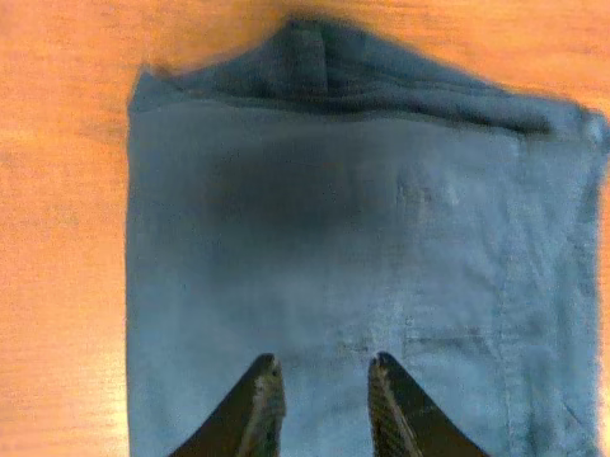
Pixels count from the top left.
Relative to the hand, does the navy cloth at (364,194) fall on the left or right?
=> right
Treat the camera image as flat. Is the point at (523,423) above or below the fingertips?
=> below
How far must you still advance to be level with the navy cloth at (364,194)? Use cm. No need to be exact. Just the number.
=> 14
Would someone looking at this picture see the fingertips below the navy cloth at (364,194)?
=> yes
